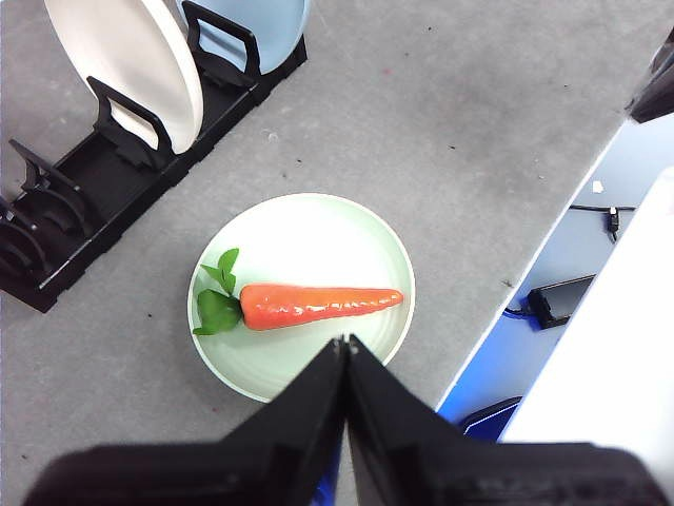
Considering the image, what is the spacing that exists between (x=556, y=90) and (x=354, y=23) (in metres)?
0.25

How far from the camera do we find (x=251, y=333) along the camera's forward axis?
42.4 centimetres

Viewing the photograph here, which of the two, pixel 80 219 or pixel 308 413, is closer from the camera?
pixel 308 413

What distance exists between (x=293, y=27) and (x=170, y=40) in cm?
15.9

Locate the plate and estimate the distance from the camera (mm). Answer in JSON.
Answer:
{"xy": [316, 227], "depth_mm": 467}

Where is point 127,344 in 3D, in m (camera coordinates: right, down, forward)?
(-0.200, 0.084, 0.444)

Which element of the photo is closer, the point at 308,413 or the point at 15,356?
the point at 308,413

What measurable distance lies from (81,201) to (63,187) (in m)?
0.04

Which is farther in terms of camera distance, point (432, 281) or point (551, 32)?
point (551, 32)

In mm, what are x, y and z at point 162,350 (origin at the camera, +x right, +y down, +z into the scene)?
(-166, 88, 437)

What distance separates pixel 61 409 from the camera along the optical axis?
421 mm

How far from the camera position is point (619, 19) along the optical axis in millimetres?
570

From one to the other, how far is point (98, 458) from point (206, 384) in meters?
0.39

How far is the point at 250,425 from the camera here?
8.3cm

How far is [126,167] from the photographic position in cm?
50.7

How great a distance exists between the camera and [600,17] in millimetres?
574

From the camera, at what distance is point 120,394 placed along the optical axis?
42.4 centimetres

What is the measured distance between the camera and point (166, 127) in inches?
18.70
